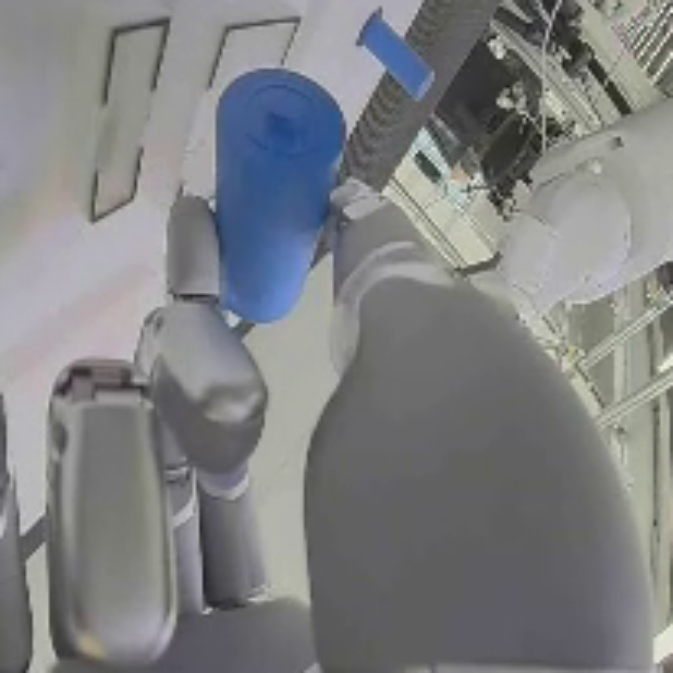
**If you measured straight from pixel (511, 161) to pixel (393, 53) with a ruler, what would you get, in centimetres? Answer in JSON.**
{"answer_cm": 159.7}

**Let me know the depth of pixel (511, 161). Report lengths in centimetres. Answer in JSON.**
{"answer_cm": 161.8}

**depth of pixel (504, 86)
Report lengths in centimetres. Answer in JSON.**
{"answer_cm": 150.7}

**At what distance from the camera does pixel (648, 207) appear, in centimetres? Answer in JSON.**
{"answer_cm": 33.2}

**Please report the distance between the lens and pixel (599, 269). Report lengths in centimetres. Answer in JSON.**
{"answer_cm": 34.3}

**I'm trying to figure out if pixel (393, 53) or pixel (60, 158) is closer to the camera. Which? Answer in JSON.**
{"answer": "pixel (60, 158)"}

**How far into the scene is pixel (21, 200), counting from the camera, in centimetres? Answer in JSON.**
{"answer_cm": 10.6}

